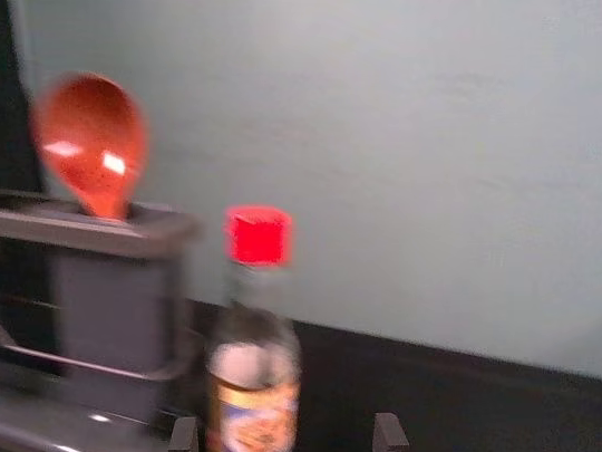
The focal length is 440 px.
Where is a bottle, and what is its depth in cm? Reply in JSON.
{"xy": [254, 367], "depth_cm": 22.6}
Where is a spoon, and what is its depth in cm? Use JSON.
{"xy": [91, 130], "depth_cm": 25.7}
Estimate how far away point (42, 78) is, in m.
0.858
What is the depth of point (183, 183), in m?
0.826
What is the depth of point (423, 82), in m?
0.642
